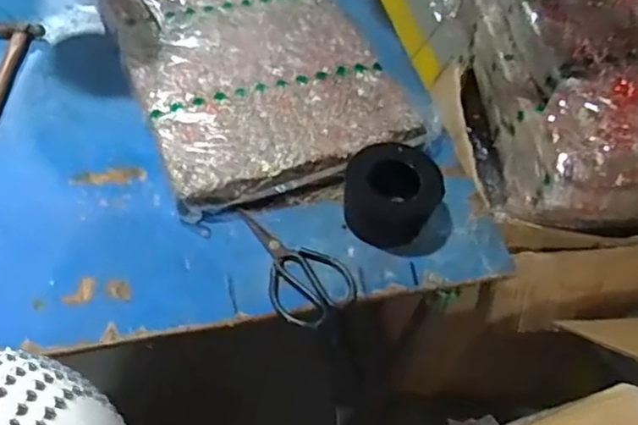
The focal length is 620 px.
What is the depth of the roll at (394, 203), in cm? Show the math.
Opposite edges: (394, 142), (394, 249)
True span ≈ 13.2 cm
Span in pixels = 249 − 142 = 107 px
Depth = focal length × true span ÷ span in pixels = 620 × 13.2 ÷ 107 = 76.5 cm
